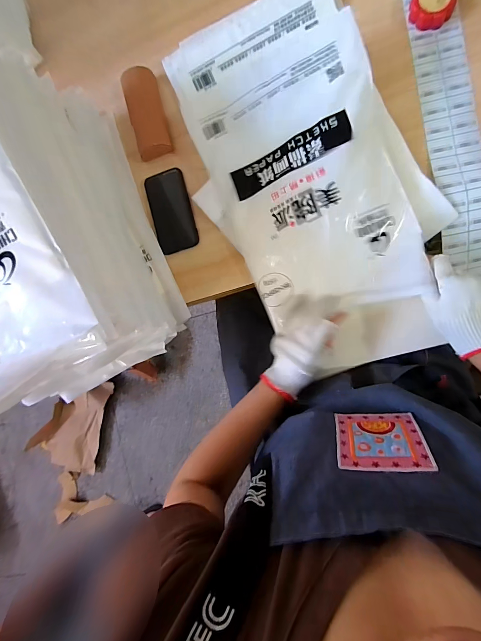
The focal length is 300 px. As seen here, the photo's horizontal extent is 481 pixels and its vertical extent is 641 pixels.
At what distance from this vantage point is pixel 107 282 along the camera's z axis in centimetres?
39.0

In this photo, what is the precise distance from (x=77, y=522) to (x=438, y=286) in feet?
6.42

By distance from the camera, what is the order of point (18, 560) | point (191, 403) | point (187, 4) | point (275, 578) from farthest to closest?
point (18, 560)
point (191, 403)
point (187, 4)
point (275, 578)

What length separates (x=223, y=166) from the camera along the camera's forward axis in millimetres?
494

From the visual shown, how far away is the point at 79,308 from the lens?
12.82 inches

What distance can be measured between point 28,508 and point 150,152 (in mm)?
1943

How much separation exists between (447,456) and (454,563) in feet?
0.28

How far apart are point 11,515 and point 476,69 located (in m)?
2.45

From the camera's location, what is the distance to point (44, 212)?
351 millimetres

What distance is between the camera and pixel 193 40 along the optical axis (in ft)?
1.70

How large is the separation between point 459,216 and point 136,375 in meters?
1.41

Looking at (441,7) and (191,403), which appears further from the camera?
(191,403)

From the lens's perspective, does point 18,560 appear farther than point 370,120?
Yes

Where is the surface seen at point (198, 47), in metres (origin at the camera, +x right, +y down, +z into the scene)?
(-0.070, -0.492, 0.515)

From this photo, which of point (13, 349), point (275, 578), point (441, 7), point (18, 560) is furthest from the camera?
point (18, 560)

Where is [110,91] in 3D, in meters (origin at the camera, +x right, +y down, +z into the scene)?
(-0.245, -0.446, 0.582)

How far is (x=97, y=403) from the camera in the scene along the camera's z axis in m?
1.52

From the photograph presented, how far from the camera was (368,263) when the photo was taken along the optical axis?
1.434 feet

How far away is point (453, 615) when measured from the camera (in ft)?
0.55

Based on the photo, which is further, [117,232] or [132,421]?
[132,421]

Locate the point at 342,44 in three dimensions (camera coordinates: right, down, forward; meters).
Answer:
(0.149, -0.402, 0.391)

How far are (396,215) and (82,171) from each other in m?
0.48

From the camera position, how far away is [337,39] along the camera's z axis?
0.39 m
